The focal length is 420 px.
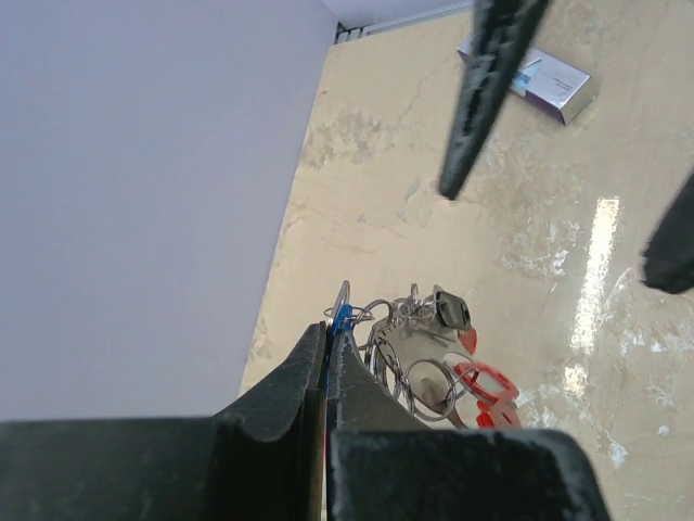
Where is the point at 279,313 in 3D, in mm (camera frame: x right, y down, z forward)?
(-129, 85, 731)

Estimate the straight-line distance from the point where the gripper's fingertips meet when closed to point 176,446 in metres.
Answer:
0.116

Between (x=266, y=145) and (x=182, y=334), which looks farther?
(x=266, y=145)

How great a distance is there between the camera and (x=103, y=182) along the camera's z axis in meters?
0.544

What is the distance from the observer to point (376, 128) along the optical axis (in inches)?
27.34

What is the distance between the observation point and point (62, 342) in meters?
0.529

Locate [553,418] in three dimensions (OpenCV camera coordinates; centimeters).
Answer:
(21.6, 16.7, 45.3)

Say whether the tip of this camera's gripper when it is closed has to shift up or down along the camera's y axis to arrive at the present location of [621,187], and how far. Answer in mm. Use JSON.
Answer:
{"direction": "up", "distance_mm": 109}

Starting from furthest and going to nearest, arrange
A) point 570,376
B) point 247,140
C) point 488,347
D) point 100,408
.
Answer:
point 247,140, point 100,408, point 488,347, point 570,376

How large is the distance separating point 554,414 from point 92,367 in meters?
0.577

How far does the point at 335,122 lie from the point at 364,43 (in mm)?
152

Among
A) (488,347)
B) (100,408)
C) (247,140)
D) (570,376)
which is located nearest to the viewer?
(570,376)

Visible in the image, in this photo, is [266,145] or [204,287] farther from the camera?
[266,145]

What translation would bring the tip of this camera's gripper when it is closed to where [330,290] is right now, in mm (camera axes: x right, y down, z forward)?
(-30, 18, 527)

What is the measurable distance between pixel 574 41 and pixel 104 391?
774 mm

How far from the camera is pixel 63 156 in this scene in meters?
0.506

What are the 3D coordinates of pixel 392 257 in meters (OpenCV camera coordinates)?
(0.056, -0.009, 0.621)

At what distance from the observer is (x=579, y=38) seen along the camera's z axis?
20.82 inches

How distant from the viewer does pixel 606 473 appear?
0.414 metres

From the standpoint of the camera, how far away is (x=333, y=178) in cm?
72.6

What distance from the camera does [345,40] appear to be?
2.652ft

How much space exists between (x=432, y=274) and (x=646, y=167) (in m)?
0.272

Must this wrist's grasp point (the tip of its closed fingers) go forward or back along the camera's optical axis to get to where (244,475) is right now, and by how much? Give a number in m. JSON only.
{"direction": "back", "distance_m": 0.104}

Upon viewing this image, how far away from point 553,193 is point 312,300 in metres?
0.387

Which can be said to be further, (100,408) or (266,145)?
(266,145)

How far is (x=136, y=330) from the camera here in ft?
1.967

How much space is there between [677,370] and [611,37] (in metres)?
0.391
